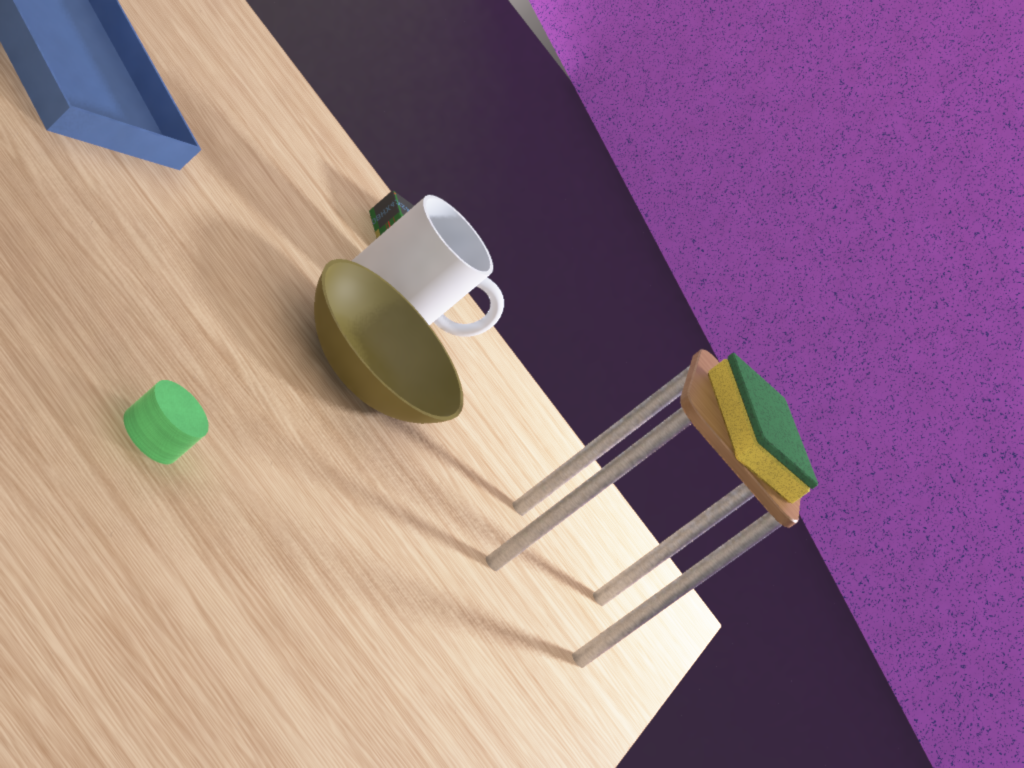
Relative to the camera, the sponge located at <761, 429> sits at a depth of 3.9 ft.
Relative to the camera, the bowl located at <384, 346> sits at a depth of 4.3 ft.
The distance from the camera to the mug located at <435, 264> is 4.4 ft.
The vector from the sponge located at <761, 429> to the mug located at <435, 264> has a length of 1.0 ft.
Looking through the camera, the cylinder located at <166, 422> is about 3.2 ft away.
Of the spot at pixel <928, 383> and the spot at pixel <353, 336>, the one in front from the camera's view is the spot at pixel <353, 336>.
